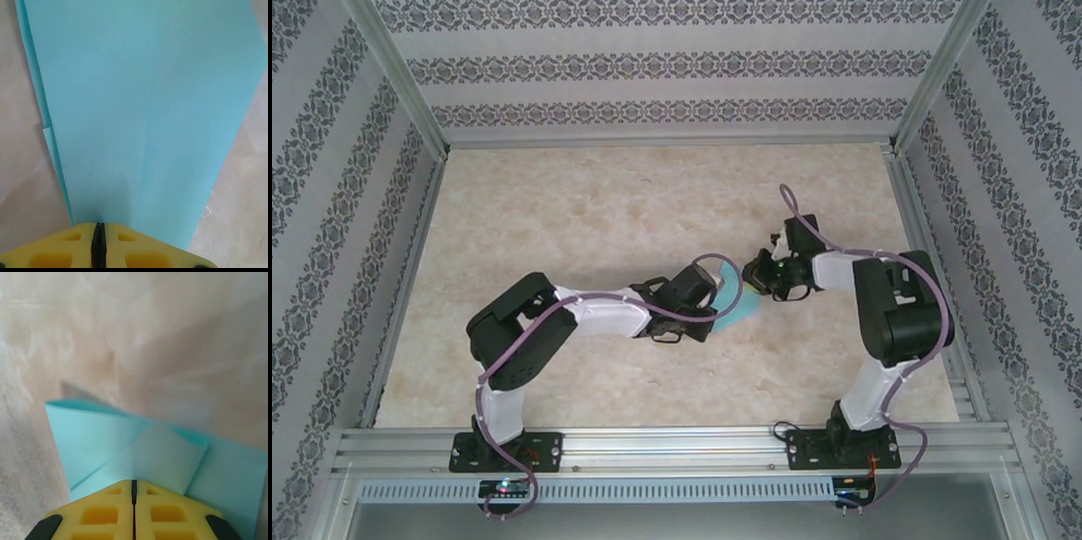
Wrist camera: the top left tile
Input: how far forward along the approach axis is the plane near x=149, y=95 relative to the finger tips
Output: 3.0 cm
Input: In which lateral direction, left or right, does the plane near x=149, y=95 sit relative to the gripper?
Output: right
